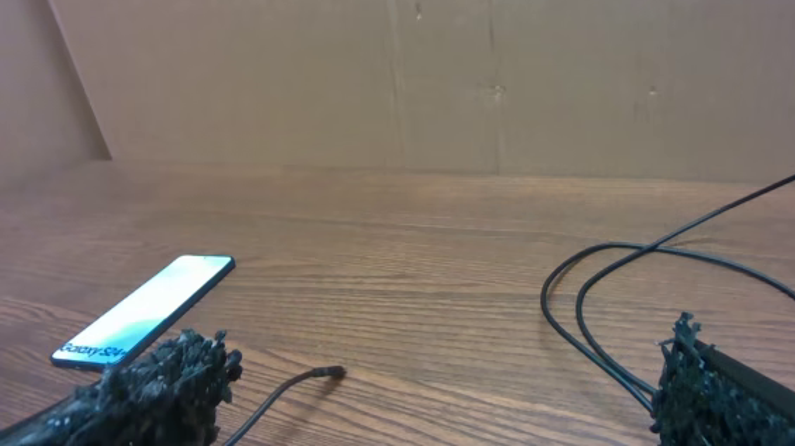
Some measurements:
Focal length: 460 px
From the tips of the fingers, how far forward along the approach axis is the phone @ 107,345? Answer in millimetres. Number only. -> 227
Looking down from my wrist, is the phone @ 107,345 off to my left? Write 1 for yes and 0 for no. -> 1
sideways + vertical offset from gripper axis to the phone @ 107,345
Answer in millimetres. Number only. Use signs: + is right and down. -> -295, 213
